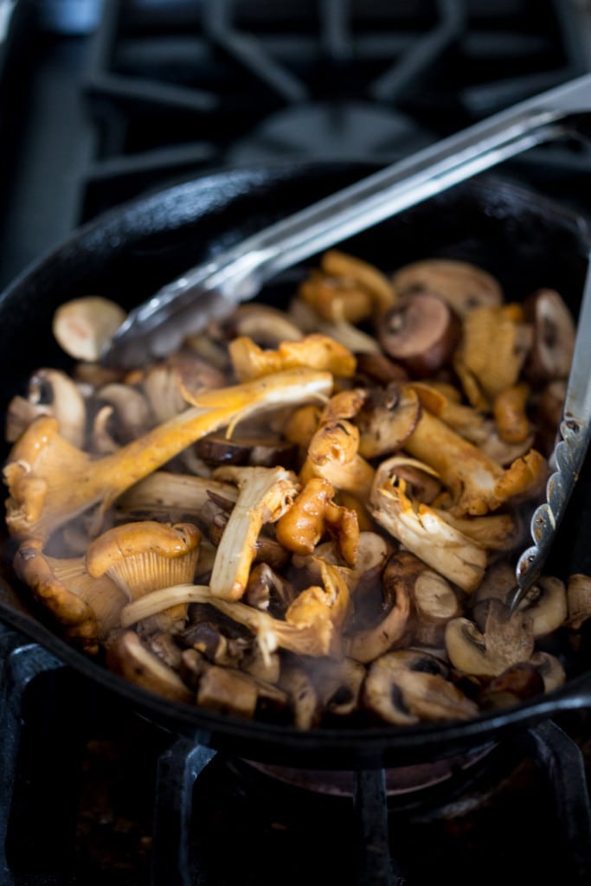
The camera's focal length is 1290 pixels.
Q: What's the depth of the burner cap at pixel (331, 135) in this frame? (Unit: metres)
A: 0.667 m.
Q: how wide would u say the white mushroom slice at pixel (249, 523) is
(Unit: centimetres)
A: 1.6 cm.
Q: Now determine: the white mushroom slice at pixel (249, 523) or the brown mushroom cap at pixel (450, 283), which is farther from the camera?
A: The brown mushroom cap.
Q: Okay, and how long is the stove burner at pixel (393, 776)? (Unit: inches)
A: 3.6 in.
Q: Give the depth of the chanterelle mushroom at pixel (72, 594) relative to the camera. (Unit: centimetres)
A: 43.8 cm.
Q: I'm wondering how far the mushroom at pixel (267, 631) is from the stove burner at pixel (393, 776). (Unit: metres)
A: 0.099 m.
